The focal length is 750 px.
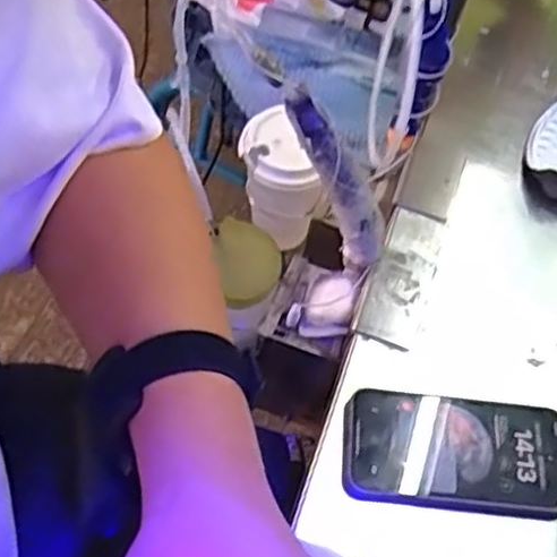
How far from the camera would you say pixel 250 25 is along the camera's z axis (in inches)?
34.05

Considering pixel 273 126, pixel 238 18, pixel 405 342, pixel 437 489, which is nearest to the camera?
pixel 437 489

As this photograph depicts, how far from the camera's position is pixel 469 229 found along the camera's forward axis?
0.660 meters

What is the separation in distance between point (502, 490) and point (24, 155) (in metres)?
0.380

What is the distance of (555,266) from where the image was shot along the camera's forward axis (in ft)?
2.127

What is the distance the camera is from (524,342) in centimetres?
59.7

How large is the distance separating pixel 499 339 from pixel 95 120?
1.224ft

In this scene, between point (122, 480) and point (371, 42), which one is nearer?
point (122, 480)

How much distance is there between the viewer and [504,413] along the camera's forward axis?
547mm

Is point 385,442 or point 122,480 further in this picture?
point 385,442

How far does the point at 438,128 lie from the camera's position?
74.3 cm

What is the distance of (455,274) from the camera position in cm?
63.0

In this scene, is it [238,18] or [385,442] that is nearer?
[385,442]

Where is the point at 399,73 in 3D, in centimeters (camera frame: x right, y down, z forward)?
(14.4, -24.3, 89.9)

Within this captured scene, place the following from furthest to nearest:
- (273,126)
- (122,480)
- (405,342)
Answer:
(273,126), (405,342), (122,480)

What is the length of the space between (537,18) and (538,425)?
0.532 meters

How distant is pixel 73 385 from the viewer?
653mm

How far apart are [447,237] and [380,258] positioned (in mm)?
72

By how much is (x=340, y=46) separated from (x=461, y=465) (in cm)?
53.5

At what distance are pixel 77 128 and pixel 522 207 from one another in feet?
1.512

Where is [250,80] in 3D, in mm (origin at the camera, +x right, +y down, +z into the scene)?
(-31, -226, 877)

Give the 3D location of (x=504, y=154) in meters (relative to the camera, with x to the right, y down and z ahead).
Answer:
(0.214, -0.117, 0.707)

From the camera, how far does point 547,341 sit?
0.601 m
